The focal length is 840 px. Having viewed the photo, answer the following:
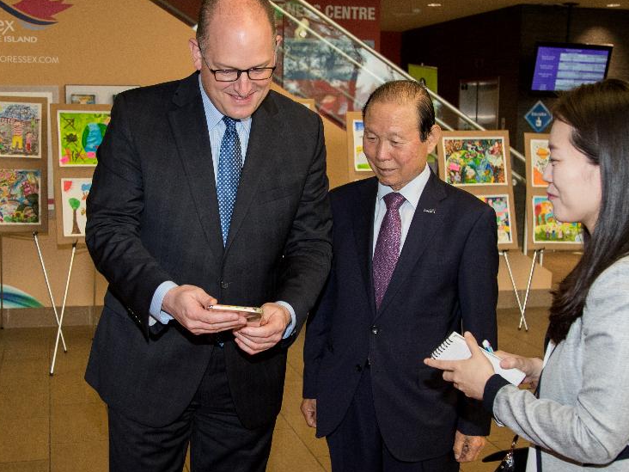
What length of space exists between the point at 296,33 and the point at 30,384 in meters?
4.18

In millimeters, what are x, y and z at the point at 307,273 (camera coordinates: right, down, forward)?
(-22, 104, 2298)

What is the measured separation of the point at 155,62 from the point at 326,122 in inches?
68.9

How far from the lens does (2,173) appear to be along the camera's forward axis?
616cm

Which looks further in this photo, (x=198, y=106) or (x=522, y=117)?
(x=522, y=117)

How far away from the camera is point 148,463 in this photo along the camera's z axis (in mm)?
2246

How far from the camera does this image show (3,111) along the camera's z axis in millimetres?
6155

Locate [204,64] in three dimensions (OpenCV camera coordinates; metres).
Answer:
(-0.28, -0.44, 2.15)

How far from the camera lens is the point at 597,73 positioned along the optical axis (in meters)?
13.4

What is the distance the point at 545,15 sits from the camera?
44.4 feet

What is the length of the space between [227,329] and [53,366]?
420 cm

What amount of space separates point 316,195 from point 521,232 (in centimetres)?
823

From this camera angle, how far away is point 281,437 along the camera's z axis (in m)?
4.81

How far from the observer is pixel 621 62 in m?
13.8

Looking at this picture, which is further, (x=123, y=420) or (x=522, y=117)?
(x=522, y=117)

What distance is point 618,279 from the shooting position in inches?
64.9

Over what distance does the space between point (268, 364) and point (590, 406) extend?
0.93 meters

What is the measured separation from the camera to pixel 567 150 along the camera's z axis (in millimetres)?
1757

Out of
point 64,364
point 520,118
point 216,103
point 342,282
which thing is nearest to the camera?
point 216,103

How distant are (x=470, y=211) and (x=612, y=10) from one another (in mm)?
12406

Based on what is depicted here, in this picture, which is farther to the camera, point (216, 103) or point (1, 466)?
point (1, 466)

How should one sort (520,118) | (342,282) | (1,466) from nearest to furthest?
(342,282)
(1,466)
(520,118)

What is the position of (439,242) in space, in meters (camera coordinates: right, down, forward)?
(0.36, 0.02, 2.50)
